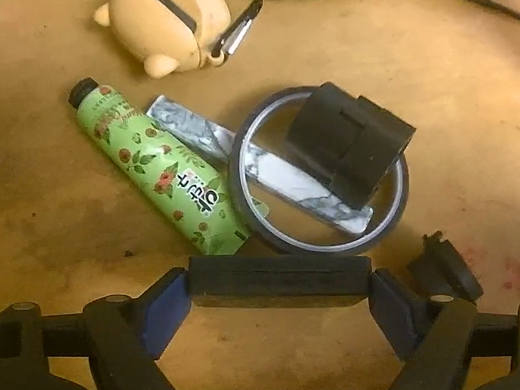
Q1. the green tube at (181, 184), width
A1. about 2.8 centimetres

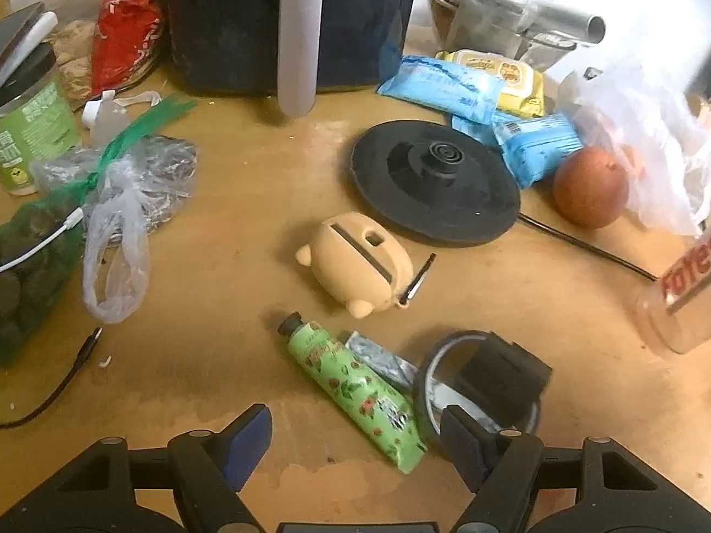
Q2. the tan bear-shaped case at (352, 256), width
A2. about 7.1 centimetres

